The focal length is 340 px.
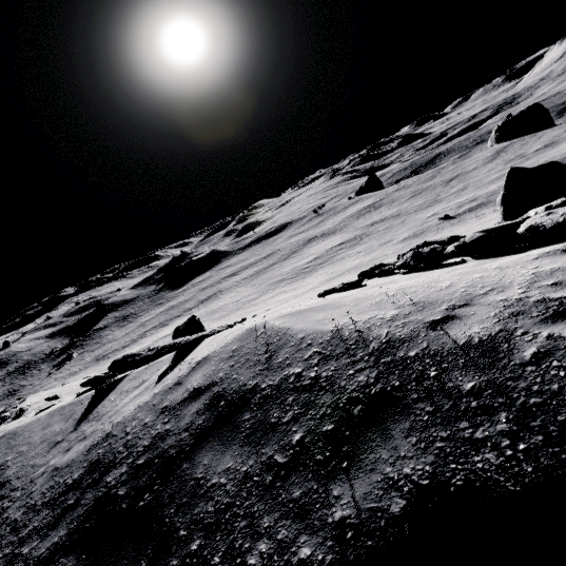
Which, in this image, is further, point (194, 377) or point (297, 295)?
point (297, 295)

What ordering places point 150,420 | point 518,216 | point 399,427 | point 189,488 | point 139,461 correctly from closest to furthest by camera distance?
1. point 399,427
2. point 189,488
3. point 139,461
4. point 150,420
5. point 518,216

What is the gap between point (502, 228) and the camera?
20.7 feet

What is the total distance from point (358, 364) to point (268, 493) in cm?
165

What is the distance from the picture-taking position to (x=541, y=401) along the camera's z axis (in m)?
2.63

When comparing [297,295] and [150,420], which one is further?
[297,295]

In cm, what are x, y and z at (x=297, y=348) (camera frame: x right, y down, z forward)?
(21, 97, 509)

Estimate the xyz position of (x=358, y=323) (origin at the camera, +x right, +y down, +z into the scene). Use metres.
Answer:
(1.07, 0.56, 4.84)

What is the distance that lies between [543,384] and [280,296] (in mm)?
37032

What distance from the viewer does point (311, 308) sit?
639cm

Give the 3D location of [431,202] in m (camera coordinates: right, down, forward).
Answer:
(24.56, -13.30, 55.74)

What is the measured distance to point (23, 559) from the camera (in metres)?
4.68

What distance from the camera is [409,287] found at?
5560 mm

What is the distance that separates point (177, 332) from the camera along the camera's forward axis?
2732cm

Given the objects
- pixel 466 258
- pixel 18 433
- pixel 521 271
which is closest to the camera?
pixel 521 271

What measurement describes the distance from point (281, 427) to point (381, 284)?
13.7 feet

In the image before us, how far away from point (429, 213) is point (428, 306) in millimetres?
49956

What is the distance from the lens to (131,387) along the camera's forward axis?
365 inches

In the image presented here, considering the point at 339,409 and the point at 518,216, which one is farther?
the point at 518,216

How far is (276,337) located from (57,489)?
4.49 meters

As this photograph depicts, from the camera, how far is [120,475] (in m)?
4.97

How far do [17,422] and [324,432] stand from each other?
1556cm

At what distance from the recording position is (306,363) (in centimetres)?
468
